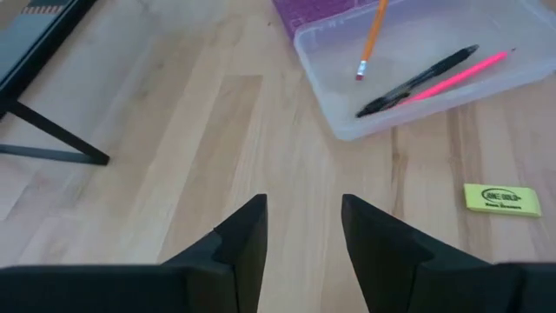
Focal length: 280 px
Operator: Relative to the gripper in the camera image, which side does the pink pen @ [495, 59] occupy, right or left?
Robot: right
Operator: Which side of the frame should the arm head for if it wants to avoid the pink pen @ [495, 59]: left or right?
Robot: left
